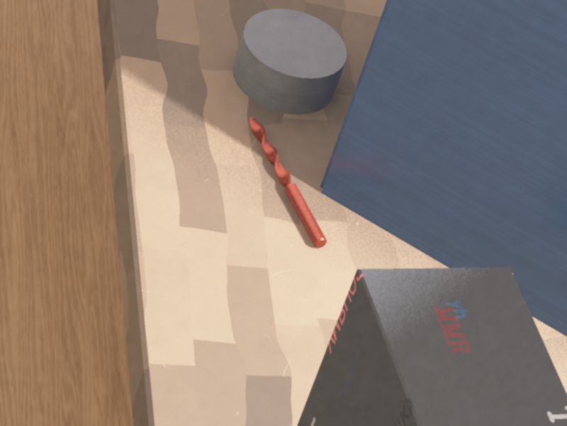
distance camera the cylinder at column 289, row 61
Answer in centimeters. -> 114.7
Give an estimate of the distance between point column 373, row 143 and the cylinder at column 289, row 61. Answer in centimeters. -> 8.6
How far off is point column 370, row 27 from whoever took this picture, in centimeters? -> 122.8
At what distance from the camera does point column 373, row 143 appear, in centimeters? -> 108.5
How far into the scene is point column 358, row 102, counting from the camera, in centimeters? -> 107.7
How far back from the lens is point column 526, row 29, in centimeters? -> 100.8
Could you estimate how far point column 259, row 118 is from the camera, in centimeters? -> 114.8
